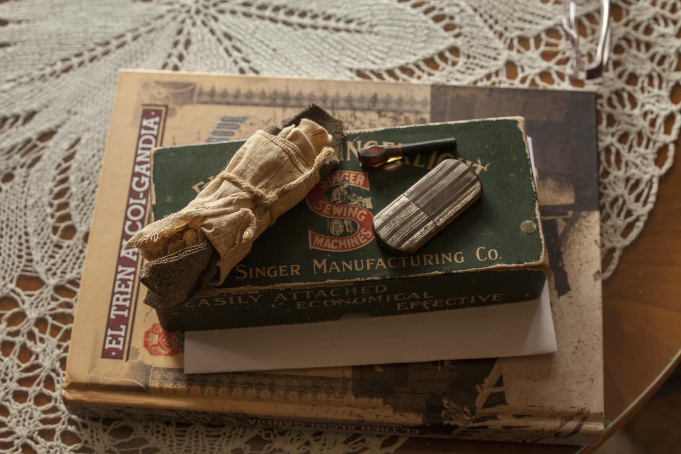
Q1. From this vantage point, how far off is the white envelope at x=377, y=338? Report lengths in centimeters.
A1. 49.3 centimeters

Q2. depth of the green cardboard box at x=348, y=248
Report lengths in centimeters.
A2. 46.6 centimeters

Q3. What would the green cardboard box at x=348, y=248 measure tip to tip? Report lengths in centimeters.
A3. 19.5 centimeters

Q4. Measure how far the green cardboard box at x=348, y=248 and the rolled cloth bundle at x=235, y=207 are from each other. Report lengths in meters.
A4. 0.061 meters

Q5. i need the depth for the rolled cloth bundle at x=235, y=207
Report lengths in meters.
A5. 0.447 meters

